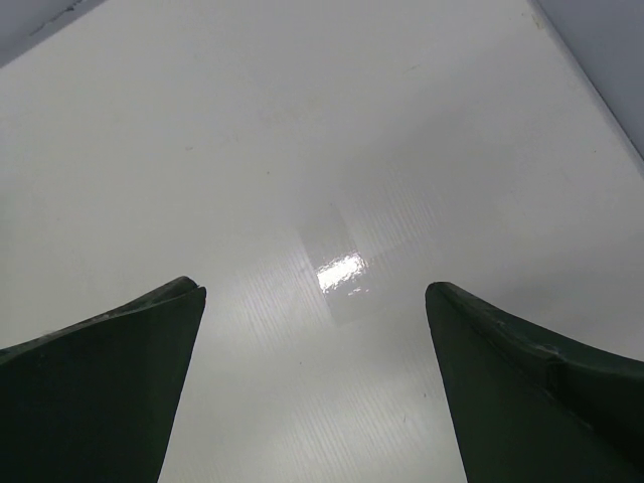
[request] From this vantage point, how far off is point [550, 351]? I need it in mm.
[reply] Around 84 millimeters.
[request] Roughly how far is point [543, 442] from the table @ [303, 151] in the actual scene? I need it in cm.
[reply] Around 35.3 centimeters.
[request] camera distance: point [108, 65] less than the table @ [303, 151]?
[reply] Nope.
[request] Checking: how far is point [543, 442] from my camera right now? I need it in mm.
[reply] Around 76 millimeters.
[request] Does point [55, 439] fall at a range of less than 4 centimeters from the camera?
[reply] Nope.
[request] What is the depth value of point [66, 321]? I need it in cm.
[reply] Around 43.9 centimeters.
